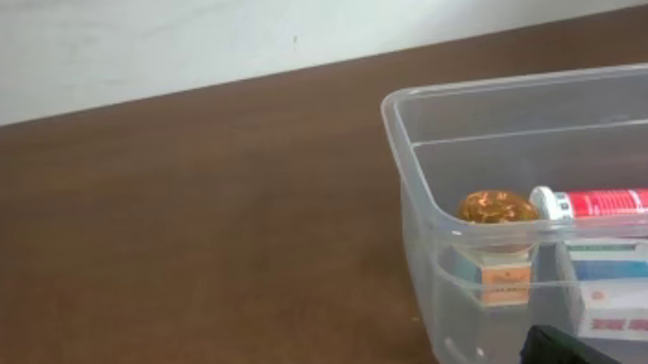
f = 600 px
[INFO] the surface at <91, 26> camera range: 556 mm
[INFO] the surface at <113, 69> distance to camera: 584 mm
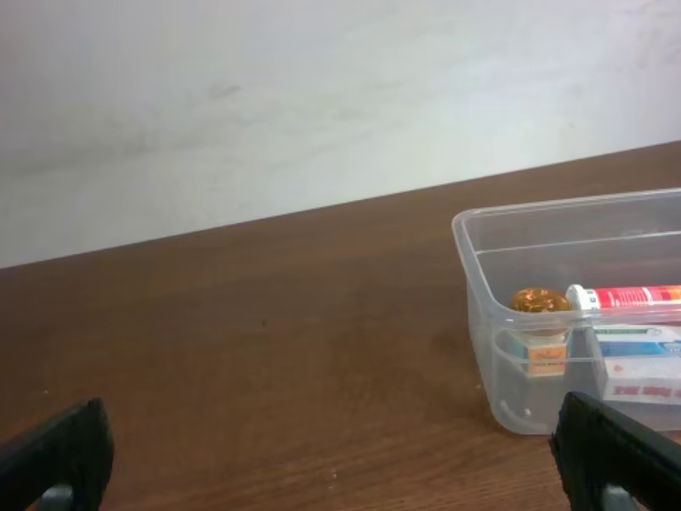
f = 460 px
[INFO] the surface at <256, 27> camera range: 525 mm
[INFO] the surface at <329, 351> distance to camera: 374 mm
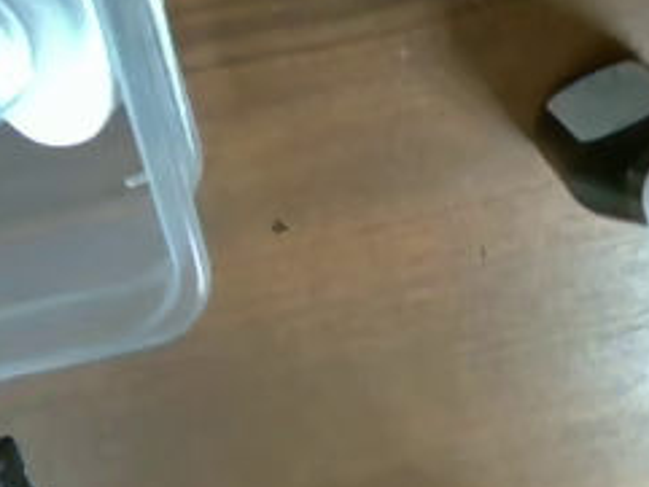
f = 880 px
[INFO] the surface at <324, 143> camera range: 322 mm
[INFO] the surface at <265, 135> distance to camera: 320 mm
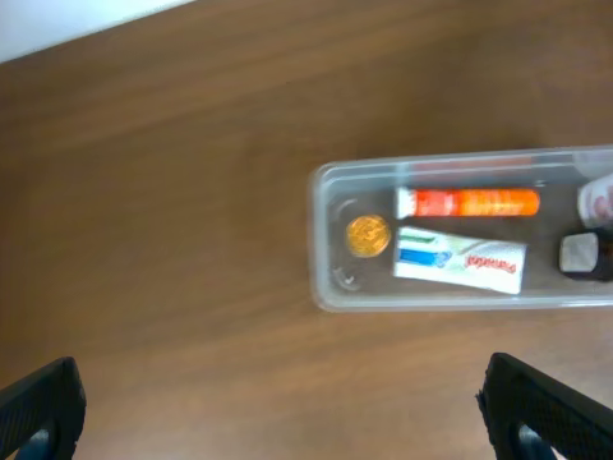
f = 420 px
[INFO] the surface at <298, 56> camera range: 490 mm
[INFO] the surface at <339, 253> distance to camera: 459 mm
